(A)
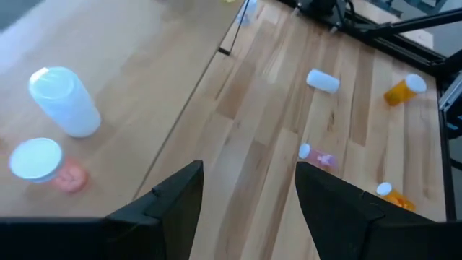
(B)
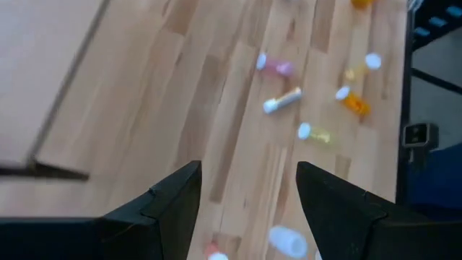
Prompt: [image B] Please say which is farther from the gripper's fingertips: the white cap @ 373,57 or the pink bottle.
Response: The white cap.

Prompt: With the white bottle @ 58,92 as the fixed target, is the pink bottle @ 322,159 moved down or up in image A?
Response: Up.

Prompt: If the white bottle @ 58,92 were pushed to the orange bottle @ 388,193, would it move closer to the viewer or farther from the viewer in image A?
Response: Farther.

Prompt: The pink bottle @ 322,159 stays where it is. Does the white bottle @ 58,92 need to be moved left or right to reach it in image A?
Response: Right.

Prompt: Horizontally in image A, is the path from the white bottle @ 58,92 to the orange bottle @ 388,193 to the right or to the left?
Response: Right.

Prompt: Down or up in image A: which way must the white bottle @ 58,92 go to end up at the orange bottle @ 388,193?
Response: Down.

